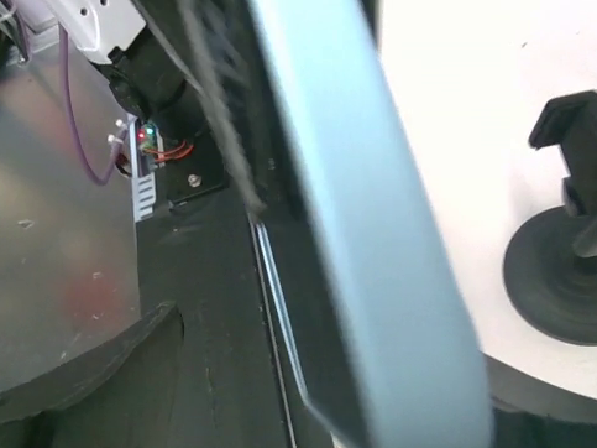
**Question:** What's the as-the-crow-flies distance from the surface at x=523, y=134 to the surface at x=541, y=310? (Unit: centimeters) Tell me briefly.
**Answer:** Just about 16.7 cm.

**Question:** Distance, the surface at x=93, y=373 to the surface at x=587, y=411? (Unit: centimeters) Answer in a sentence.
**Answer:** It comes to 8.2 cm.

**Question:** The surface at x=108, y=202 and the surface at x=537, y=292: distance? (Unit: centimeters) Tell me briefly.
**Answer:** About 45.1 cm, straight-line.

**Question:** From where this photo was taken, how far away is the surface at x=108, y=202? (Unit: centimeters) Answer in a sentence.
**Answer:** The surface at x=108, y=202 sits about 55.5 cm away.

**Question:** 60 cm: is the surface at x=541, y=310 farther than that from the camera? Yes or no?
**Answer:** No

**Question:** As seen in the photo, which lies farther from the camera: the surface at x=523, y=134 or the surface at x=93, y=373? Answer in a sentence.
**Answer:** The surface at x=523, y=134 is farther.

